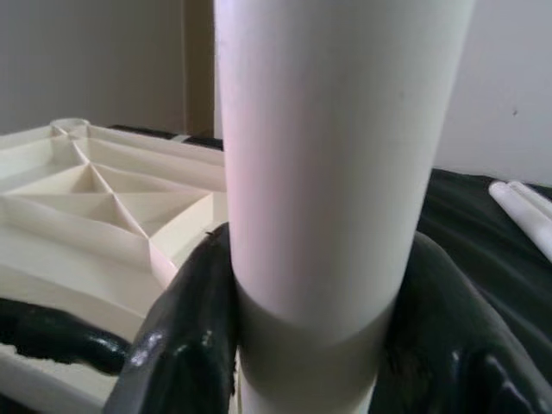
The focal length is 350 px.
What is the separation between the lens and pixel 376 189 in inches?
2.10

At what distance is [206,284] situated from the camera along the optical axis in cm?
6.3

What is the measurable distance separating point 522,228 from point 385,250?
1.271ft

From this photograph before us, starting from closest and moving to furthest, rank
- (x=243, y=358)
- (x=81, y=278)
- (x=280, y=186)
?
(x=280, y=186) → (x=243, y=358) → (x=81, y=278)

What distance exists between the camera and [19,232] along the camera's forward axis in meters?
0.275

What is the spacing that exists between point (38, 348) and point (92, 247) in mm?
130

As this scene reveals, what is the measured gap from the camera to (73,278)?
0.238 m

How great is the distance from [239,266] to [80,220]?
258 millimetres

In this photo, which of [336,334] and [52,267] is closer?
[336,334]

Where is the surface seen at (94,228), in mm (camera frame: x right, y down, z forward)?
(-142, 23, 272)

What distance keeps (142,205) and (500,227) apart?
0.373m

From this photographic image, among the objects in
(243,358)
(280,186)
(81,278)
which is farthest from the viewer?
(81,278)

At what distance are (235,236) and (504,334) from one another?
4.9 cm

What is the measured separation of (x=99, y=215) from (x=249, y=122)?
11.73 inches

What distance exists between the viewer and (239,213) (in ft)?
0.199

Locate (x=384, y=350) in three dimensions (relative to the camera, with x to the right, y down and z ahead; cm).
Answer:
(2.3, 3.1, 7.1)

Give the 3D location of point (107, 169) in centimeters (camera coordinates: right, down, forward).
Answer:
(-18.8, -3.5, 38.9)

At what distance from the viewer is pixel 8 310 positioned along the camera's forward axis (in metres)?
0.146

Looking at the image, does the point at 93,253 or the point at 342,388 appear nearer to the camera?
the point at 342,388

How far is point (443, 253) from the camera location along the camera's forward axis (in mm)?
70

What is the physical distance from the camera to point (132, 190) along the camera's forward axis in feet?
1.226

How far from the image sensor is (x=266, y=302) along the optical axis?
6.2 centimetres

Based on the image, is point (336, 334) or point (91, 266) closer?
point (336, 334)
